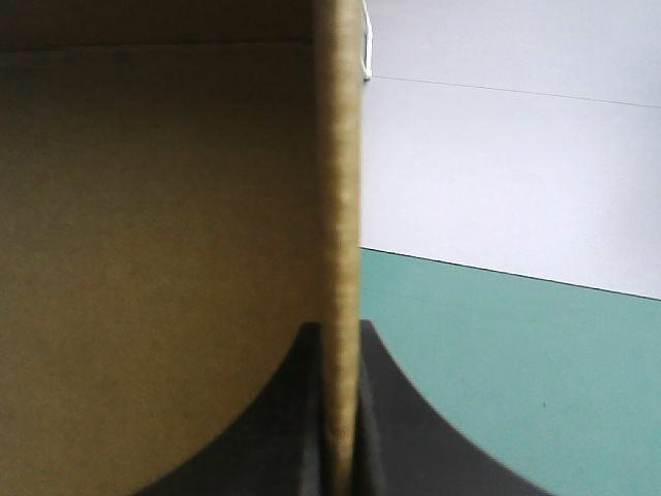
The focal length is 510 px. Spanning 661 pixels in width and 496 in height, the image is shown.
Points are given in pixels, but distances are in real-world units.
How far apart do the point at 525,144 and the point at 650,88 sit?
6.40 inches

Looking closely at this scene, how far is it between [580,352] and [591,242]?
0.482 feet

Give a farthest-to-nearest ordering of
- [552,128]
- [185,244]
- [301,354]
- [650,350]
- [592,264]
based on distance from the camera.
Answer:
[552,128], [592,264], [650,350], [185,244], [301,354]

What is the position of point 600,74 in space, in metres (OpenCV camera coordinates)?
(0.338, -0.186, 0.642)

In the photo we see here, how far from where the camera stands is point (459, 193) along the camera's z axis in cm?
62.0

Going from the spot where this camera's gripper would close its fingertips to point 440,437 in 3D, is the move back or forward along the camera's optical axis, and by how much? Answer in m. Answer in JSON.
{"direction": "back", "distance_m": 0.049}

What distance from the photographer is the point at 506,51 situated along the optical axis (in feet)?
2.161

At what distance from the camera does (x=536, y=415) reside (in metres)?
0.442

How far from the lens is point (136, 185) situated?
166mm

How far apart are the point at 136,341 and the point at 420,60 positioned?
0.590m

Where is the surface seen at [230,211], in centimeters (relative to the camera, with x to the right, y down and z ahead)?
(-3.2, -0.4, 16.4)

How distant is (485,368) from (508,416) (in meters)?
0.046

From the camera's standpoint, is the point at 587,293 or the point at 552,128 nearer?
the point at 587,293

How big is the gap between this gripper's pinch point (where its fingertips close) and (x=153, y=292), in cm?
7.7

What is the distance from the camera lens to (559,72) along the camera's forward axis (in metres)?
0.649

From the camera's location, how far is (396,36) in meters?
0.678

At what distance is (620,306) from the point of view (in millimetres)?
517

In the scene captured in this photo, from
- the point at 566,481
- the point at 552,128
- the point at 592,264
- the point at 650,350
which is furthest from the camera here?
the point at 552,128

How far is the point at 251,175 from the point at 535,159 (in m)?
0.560

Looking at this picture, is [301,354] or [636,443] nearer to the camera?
[301,354]

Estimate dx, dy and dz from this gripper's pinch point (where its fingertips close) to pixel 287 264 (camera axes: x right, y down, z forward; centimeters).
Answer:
(-1.5, -1.9, 4.1)

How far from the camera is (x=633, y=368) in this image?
472mm

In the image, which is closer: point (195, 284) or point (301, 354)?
point (301, 354)

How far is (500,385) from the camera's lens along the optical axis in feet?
1.508

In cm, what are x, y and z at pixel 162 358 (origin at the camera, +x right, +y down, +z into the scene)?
(-5.6, 4.5, 17.3)

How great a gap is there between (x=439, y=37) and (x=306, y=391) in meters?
0.661

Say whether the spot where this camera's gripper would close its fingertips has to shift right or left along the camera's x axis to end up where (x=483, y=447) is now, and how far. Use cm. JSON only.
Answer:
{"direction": "right", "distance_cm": 12.6}
